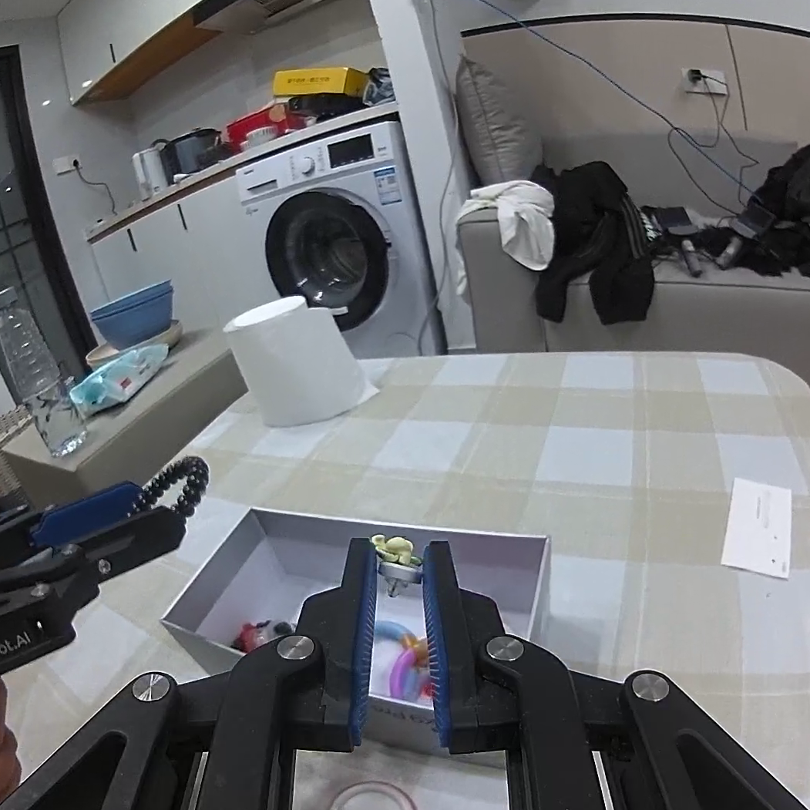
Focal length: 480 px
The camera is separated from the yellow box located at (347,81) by 119 cm.
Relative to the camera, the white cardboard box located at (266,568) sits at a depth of 30 cm.
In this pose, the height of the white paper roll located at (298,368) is 12 cm.
